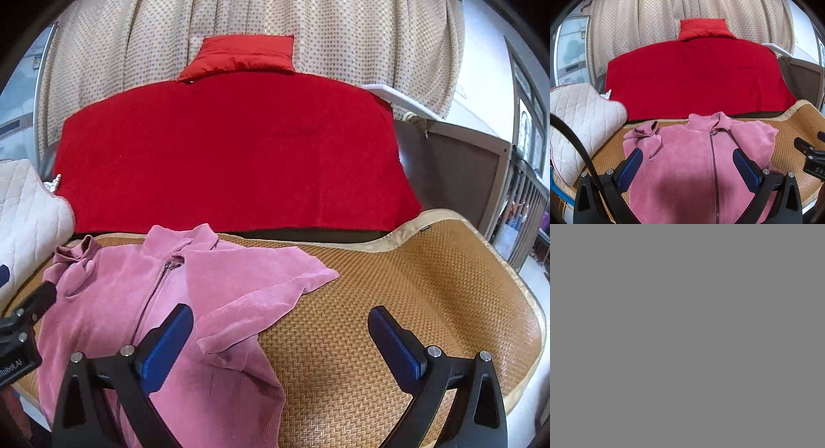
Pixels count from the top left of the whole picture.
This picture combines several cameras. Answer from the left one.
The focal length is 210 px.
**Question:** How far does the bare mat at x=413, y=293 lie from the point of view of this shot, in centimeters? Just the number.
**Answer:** 35.9

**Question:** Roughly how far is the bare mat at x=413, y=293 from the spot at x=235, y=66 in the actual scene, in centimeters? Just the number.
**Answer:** 78.7

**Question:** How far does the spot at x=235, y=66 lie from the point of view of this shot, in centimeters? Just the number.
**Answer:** 48.7

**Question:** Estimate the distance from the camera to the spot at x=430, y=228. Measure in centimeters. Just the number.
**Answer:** 44.6

